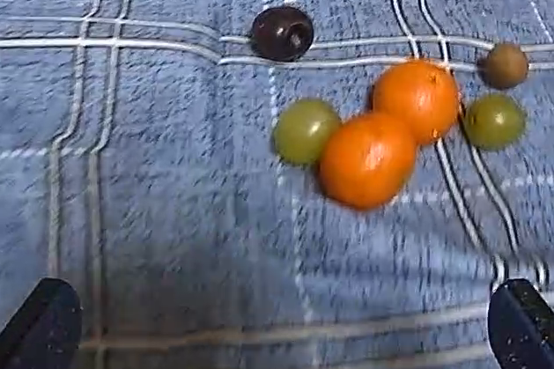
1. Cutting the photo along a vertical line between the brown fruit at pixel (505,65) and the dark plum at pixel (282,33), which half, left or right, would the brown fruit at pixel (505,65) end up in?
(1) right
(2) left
(1) right
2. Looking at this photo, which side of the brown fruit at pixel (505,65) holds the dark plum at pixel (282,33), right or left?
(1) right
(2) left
(2) left
